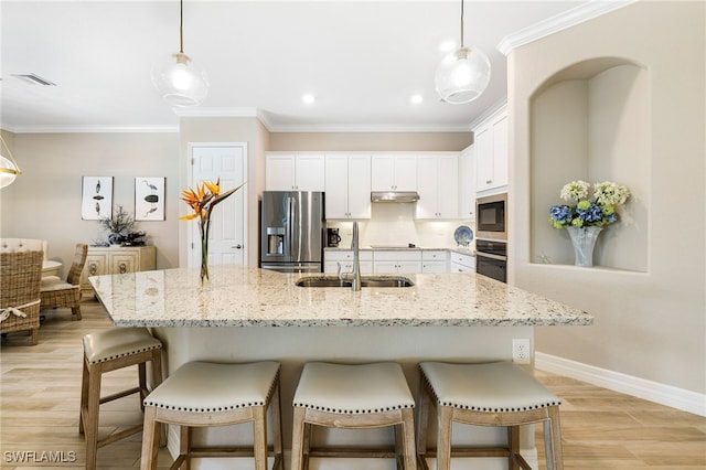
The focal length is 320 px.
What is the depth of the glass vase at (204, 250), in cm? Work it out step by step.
Endpoints: (205, 217), (202, 284)
Physical size: about 36.8 cm
Size in the image = sqrt((205 - 202)^2 + (284 - 217)^2) = 67 px
Distance = focal length * physical size / size in the image = 320 * 36.8 / 67 = 175.8 cm
